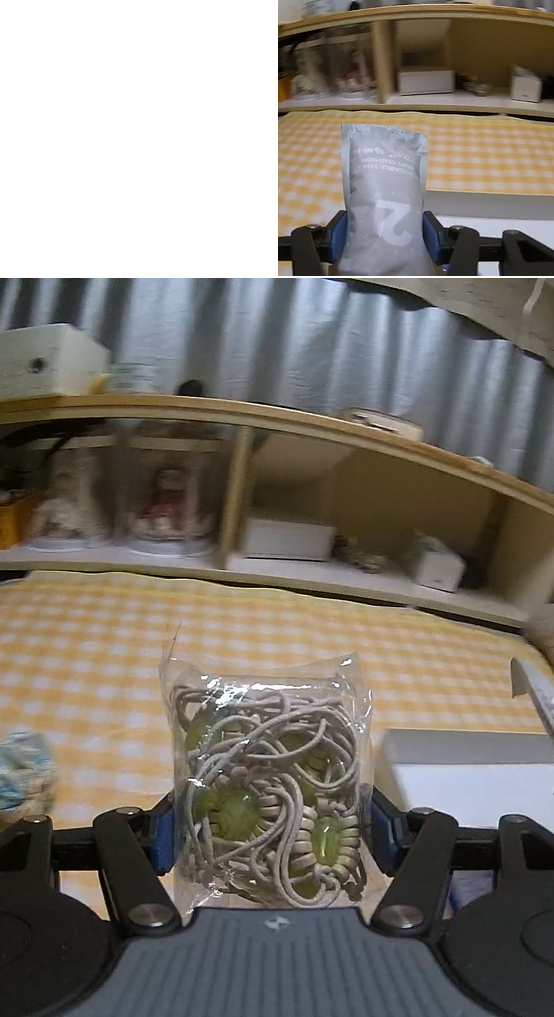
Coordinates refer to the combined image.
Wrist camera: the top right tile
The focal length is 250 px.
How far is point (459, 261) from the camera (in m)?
0.069
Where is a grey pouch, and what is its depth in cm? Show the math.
Location: (385, 200)
Edges: (345, 204), (423, 205)
Size in pixels = sqrt((423 - 345)^2 + (205 - 204)^2) = 78 px
True size: about 4.1 cm
Depth = focal length * true size / size in pixels = 250 * 4.1 / 78 = 13.1 cm
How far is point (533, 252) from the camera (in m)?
0.072
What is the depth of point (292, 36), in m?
0.765
